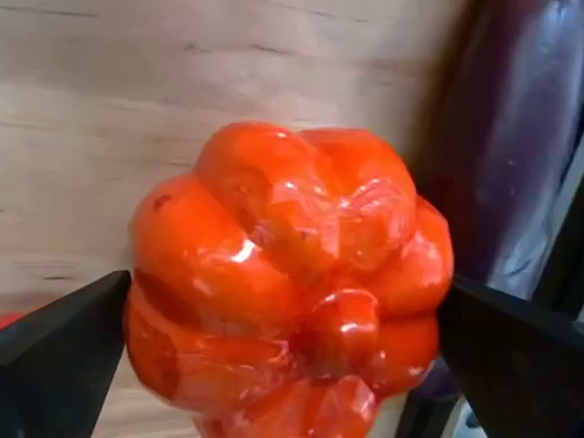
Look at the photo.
Prompt: If I flick the purple eggplant near (x=532, y=144) sideways toward whichever left-or-right border of the image is closest, does it go right or left?
Response: Right

Prompt: With only the camera's flash as light, would the orange-red pepper near (x=289, y=280) receive less flash light than the purple eggplant near (x=532, y=144)?
Response: No

Prompt: If I poke the left side of the purple eggplant near (x=532, y=144), as seen in the image, does it move closer to the orange-red pepper near (x=289, y=280)?
Response: No

Prompt: Cropping in from just one edge, from which edge, top or bottom, would the orange-red pepper near (x=289, y=280) survive longer than the purple eggplant near (x=532, y=144)?
Response: Top

Prompt: If a torch held at the camera lights two identical objects, which ends up lit more strongly, the orange-red pepper near (x=289, y=280) or the purple eggplant near (x=532, y=144)?
Response: The orange-red pepper

